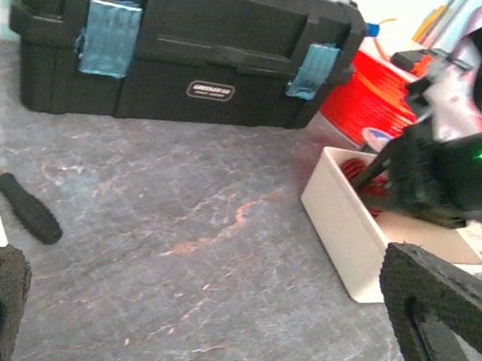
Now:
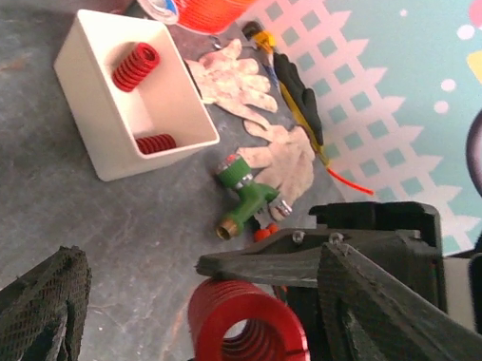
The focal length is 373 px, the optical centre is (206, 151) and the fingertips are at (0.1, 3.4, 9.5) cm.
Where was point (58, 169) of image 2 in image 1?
[312, 283]
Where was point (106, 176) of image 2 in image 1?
[359, 297]
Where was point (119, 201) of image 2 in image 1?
[375, 327]
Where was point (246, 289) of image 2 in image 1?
out of view
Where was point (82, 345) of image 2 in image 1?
out of view
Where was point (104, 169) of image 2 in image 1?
[356, 290]
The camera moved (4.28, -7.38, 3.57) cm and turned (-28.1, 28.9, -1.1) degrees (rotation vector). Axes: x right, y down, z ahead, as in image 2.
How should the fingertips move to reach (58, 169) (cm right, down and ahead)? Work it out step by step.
Match in image 1: (312, 283)
Lens distortion: small
With the camera's turn undone = (312, 283) rotated by (28.1, -28.9, 1.1) degrees = (115, 90)
Shift in y = 90 − 169 = -79 px
Pixels from centre = 90 − 151 = -61 px
Depth = (focal length × move down − pixels from centre × move ahead) / shift = (373 × (-7.38) − (-61) × 3.57) / (-79) = (-2752.74 − (-217.77)) / (-79) = -2534.97 / (-79) = 32.1 cm
Right of the camera = (x − centre x) × depth / focal length = (58 − 206) × 32.1 / 373 = -12.7 cm
Down from the camera = (y − centre y) × depth / focal length = (169 − 151) × 32.1 / 373 = 1.5 cm
Offset = (right, down, depth) − fingertips = (-12.7, 1.5, 32.1) − (0.1, 3.4, 9.5) = (-12.8, -1.9, 22.6) cm
Between the fingers? no
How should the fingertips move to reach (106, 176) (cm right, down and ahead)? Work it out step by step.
Match in image 1: (359, 297)
Lens distortion: small
With the camera's turn undone = (359, 297) rotated by (28.1, -28.9, 1.1) degrees = (156, 101)
Shift in y = 101 − 176 = -75 px
Pixels from centre = 101 − 151 = -50 px
Depth = (focal length × move down − pixels from centre × move ahead) / shift = (373 × (-7.38) − (-50) × 3.57) / (-75) = (-2752.74 − (-178.5)) / (-75) = -2574.24 / (-75) = 34.3 cm
Right of the camera = (x − centre x) × depth / focal length = (106 − 206) × 34.3 / 373 = -9.2 cm
Down from the camera = (y − centre y) × depth / focal length = (176 − 151) × 34.3 / 373 = 2.3 cm
Offset = (right, down, depth) − fingertips = (-9.2, 2.3, 34.3) − (0.1, 3.4, 9.5) = (-9.3, -1.1, 24.8) cm
Between the fingers? no
